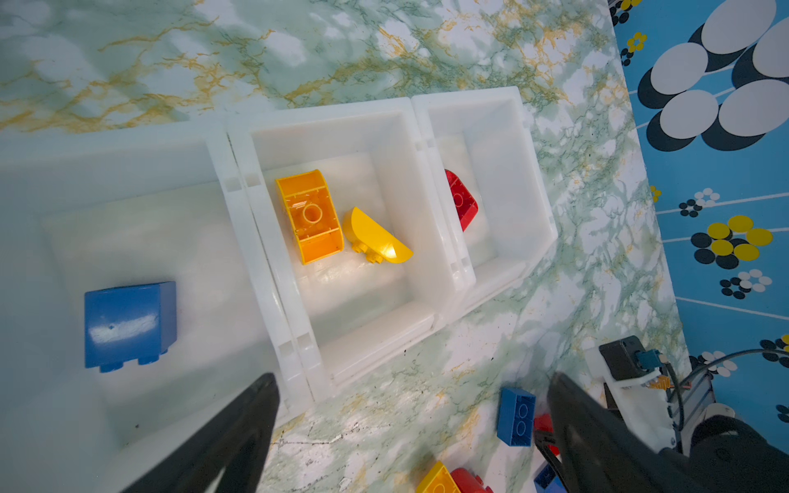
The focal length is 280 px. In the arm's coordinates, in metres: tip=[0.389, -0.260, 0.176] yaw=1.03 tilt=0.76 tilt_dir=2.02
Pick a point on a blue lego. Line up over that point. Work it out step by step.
Blue lego: pixel (130, 315)
Spot straight below the gripper: (322, 320)
Gap right in the picture ≈ -0.113 m
Gap up in the picture ≈ 0.015 m
Picture right, in the arm's axes = (cos(yaw), sin(yaw)) = (cos(1.03), sin(1.03)) = (0.515, 0.857)
Picture up, in the arm's axes = (-sin(yaw), cos(yaw)) = (-0.857, 0.515)
Move = gap right × picture right + gap up × picture up = -0.113 × (0.515, 0.857) + 0.015 × (-0.857, 0.515) = (-0.071, -0.089) m
New position = tip + move = (0.389, -0.260) + (-0.071, -0.089) = (0.318, -0.349) m
Distance to move = √((-0.071)² + (-0.089)²) = 0.114 m
Lined up to begin with (within 0.02 m)? 0.114 ≥ 0.02, so no
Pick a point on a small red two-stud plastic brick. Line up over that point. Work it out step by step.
Small red two-stud plastic brick: pixel (467, 206)
Spot straight below the gripper: (322, 320)
Gap right in the picture ≈ 0.136 m
Gap up in the picture ≈ 0.100 m
Picture right, in the arm's axes = (cos(yaw), sin(yaw)) = (cos(1.03), sin(1.03)) = (0.515, 0.857)
Picture up, in the arm's axes = (-sin(yaw), cos(yaw)) = (-0.857, 0.515)
Move = gap right × picture right + gap up × picture up = 0.136 × (0.515, 0.857) + 0.100 × (-0.857, 0.515) = (-0.016, 0.168) m
New position = tip + move = (0.389, -0.260) + (-0.016, 0.168) = (0.373, -0.092) m
Distance to move = √((-0.016)² + 0.168²) = 0.169 m
Lined up to begin with (within 0.02 m)? 0.169 ≥ 0.02, so no
